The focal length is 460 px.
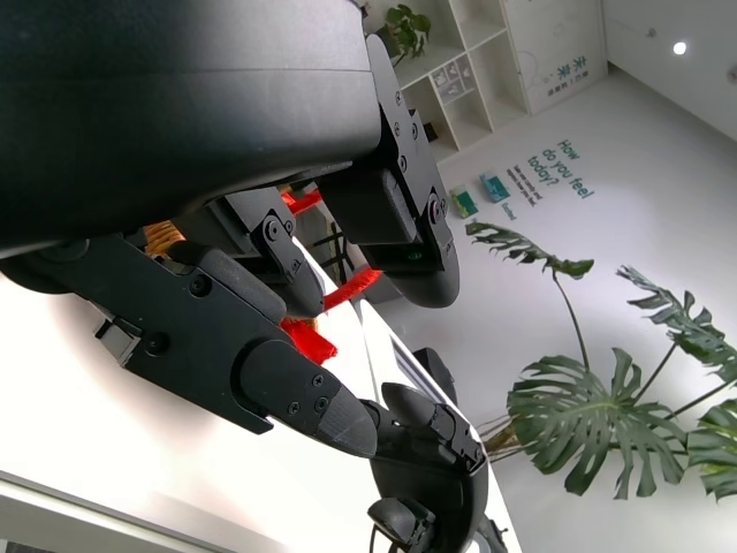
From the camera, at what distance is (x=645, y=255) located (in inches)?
111.79

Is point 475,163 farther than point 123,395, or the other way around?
point 475,163

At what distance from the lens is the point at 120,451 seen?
0.280m

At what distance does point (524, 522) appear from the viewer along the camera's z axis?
249.9cm

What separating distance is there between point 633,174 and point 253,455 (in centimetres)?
346.4

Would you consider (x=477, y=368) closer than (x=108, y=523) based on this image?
No

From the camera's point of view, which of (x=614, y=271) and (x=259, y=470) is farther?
(x=614, y=271)

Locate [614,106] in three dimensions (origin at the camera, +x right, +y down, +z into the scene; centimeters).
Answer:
(186.3, -132.3, 352.2)

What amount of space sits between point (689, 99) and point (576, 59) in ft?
3.009

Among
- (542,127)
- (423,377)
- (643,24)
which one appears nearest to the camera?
(423,377)

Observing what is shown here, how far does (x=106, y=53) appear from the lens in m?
0.050

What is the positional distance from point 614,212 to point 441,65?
5.637 ft

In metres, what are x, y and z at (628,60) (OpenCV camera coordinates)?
(1.940, -1.656, 3.463)

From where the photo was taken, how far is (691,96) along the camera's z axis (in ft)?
10.099

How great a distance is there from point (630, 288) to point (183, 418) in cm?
297.6

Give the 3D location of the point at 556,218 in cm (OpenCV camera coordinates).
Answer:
(129.6, -41.4, 324.5)

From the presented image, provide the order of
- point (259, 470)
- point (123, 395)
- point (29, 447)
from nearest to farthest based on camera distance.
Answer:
point (29, 447), point (123, 395), point (259, 470)

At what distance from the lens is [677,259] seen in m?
2.743

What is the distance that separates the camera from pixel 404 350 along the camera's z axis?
107.0cm

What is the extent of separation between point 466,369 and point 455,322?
1.158 feet

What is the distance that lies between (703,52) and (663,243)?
3.939 ft

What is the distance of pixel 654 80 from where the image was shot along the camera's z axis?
3311 millimetres

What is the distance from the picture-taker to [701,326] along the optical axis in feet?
5.810
